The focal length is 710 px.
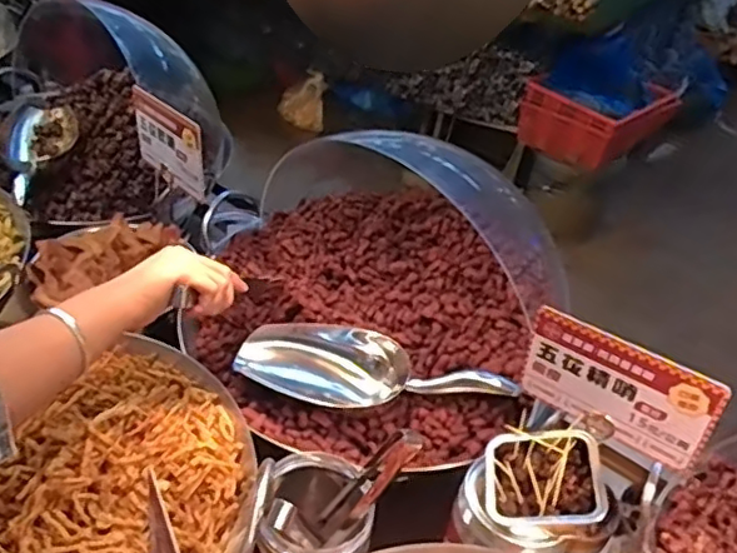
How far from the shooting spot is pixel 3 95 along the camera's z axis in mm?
1003

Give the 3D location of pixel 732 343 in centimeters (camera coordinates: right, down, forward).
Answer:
(132.0, 24.3, 264.3)

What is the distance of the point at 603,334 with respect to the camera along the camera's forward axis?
1.821ft

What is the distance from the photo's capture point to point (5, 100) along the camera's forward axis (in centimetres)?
98.8

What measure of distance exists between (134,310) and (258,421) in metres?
0.181

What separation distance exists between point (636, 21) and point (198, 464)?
2.534 m

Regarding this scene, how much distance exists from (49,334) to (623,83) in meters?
2.205

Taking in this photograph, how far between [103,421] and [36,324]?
12.3 centimetres

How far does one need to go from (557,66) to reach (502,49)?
0.190 meters

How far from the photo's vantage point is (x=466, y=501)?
59.5cm

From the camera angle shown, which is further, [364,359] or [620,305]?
[620,305]

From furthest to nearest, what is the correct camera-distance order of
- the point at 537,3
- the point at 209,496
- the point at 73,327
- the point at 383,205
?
the point at 537,3 > the point at 383,205 > the point at 209,496 > the point at 73,327

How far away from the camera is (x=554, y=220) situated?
247.2 cm

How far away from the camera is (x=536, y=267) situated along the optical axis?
2.404 ft

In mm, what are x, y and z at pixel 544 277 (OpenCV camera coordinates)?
(178, 1, 727)

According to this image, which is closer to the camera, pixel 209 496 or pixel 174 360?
pixel 209 496

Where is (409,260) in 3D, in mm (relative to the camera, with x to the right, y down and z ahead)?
(45, -17, 777)

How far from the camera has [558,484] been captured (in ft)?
1.842

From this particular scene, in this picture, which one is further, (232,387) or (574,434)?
(232,387)

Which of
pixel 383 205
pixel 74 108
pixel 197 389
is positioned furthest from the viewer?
pixel 74 108

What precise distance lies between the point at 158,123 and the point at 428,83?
198.8cm

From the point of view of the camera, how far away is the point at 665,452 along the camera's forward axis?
56.3 cm

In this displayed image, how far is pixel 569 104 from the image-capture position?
207.5cm
